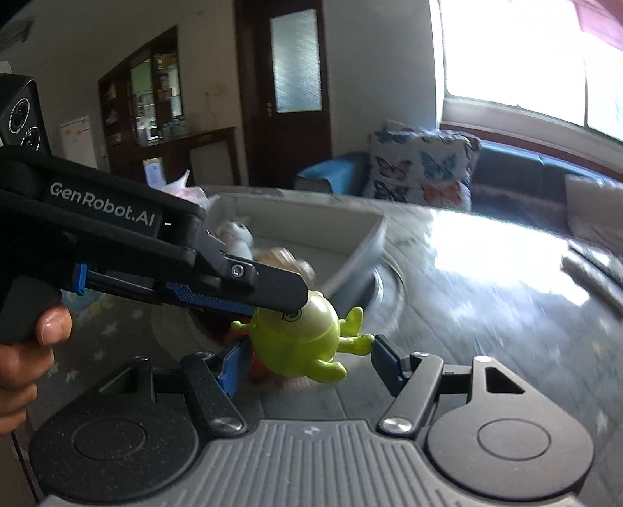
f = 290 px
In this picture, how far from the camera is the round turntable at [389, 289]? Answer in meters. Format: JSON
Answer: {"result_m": 0.334}
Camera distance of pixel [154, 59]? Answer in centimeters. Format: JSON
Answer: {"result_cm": 236.2}
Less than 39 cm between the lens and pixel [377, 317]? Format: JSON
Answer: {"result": true}
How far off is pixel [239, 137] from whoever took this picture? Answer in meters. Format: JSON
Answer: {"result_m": 2.422}
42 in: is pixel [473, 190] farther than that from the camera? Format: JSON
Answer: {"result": true}
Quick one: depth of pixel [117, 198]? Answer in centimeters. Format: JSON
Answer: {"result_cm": 6.5}
